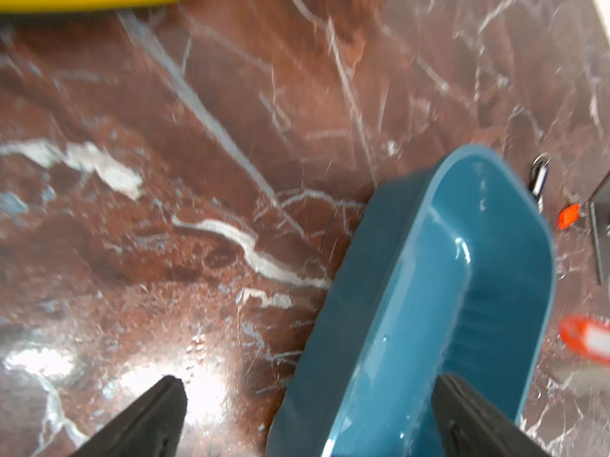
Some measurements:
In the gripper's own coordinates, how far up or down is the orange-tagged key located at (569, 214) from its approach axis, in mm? 47 mm down
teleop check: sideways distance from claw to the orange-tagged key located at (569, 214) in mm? 346 mm right
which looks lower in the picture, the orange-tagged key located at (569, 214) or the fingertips the fingertips
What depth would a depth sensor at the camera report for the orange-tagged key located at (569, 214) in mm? approximately 356 mm
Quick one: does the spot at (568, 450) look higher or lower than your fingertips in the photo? lower
